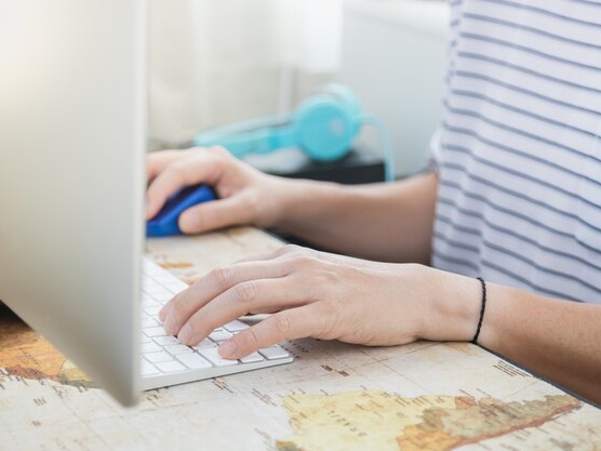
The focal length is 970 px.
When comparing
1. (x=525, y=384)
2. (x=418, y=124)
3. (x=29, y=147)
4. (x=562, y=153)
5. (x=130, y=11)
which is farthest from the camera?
(x=418, y=124)

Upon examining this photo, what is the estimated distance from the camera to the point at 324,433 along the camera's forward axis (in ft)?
2.36

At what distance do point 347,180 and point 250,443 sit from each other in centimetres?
94

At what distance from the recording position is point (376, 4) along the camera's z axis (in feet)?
6.72

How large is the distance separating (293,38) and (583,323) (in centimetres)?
128

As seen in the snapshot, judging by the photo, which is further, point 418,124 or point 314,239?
point 418,124

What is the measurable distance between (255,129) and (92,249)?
1057mm

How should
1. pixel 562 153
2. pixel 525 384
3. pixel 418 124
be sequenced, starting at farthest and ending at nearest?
pixel 418 124 > pixel 562 153 > pixel 525 384

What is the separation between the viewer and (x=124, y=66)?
0.56 metres

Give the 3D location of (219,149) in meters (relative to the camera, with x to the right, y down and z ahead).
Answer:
(-0.10, -0.10, 1.23)

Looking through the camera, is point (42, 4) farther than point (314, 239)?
No

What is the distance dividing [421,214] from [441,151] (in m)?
0.09

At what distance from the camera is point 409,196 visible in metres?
1.38

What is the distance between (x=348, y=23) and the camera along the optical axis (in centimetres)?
212

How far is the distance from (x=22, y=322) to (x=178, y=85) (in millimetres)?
1187

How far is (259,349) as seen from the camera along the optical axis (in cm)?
84

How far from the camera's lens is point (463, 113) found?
1335 mm

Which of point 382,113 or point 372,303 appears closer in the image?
point 372,303

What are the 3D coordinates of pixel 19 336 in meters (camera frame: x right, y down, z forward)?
(-0.25, 0.10, 0.86)

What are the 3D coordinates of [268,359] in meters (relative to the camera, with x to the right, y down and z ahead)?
(-0.03, 0.11, 0.82)

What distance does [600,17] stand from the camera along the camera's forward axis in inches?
43.6

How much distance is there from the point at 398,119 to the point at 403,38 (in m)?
0.17

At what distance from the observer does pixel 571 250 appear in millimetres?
1162
